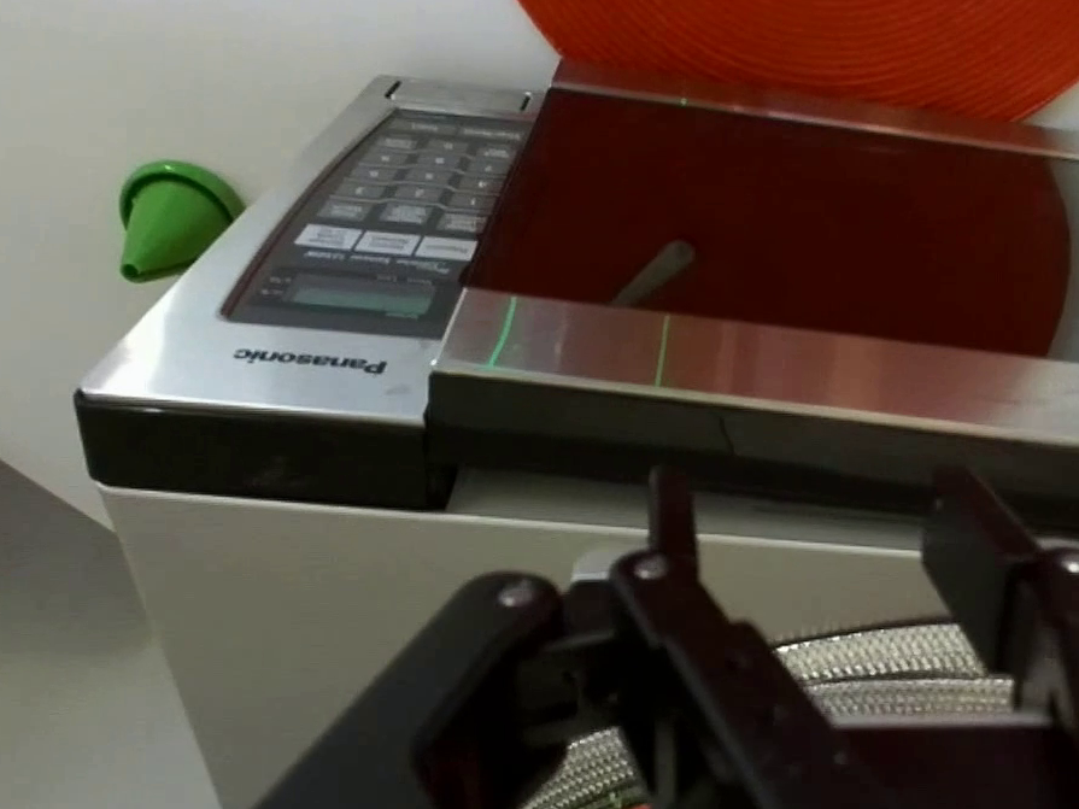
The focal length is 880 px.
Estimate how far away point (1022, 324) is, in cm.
28.8
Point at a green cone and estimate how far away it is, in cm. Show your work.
Pixel: (171, 222)
Edge pixels: (121, 261), (209, 170)
Span in the image = √((209 - 121)² + (261 - 170)²) = 127 px
True span ≈ 7.0 cm
Distance from the camera = focal length × true span / span in the image = 880 × 7.0 / 127 = 48.5 cm
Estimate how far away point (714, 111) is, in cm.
42.5
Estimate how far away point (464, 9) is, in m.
0.44
